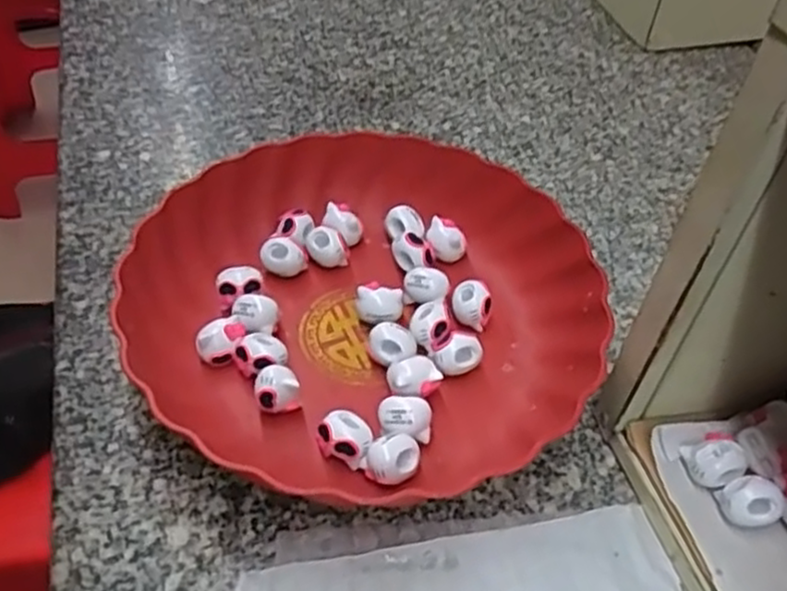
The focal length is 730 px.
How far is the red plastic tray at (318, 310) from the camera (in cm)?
39.5
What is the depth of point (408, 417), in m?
0.346
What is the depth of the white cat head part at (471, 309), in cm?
40.7
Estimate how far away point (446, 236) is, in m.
0.431
